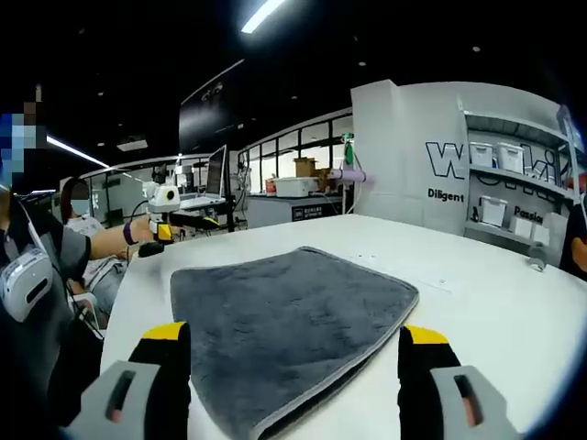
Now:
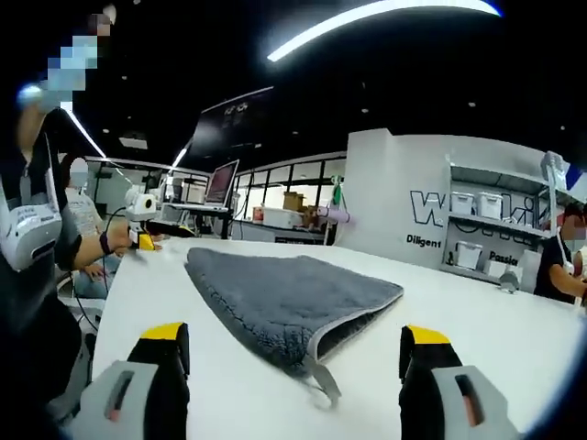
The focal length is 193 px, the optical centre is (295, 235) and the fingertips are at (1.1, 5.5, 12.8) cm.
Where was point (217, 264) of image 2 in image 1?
[199, 291]
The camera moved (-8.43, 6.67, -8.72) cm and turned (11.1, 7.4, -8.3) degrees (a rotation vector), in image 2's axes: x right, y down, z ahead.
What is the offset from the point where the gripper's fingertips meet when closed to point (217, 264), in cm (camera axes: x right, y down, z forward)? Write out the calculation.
Match in image 1: (199, 291)
Lens distortion: too large to triangulate
Estimated depth ≈ 31.4 cm
Right of the camera ≈ -13.5 cm
Down from the camera ≈ 5.0 cm
From the fingertips = (right, down, depth) - fingertips = (-13.5, 5.0, 31.4) - (1.1, 5.5, 12.8) = (-14.6, -0.5, 18.6) cm
Between the fingers? no
